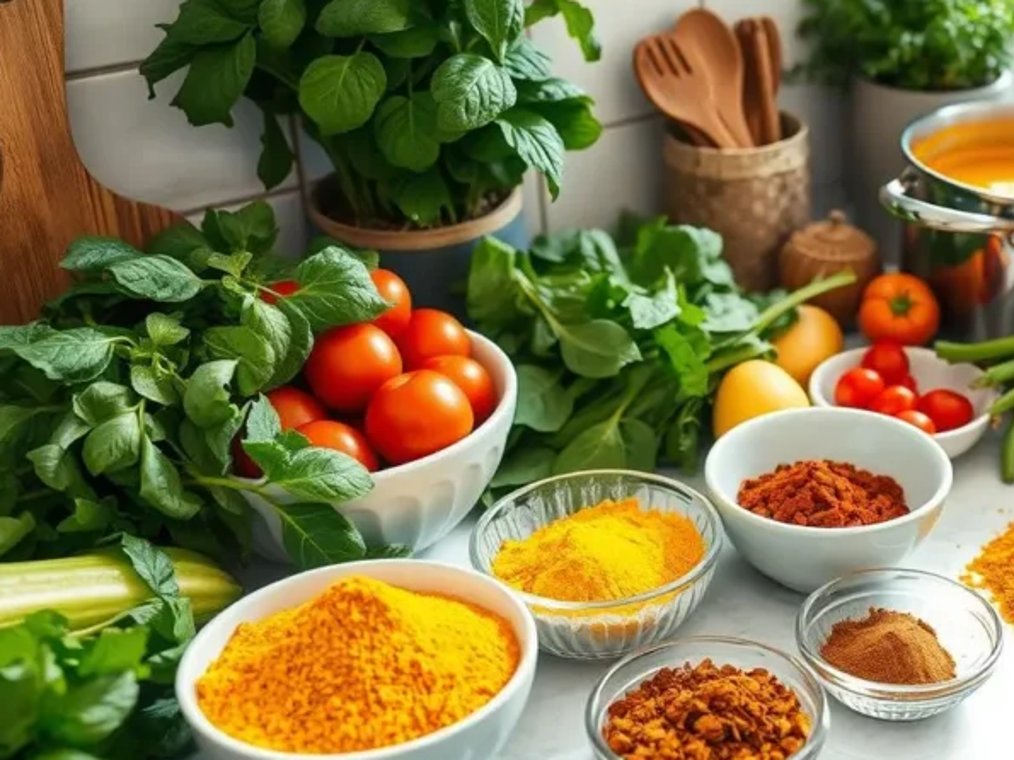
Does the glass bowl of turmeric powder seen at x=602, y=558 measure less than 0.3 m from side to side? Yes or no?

yes

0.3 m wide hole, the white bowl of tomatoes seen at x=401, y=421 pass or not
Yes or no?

yes

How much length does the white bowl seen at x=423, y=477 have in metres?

~0.148 m

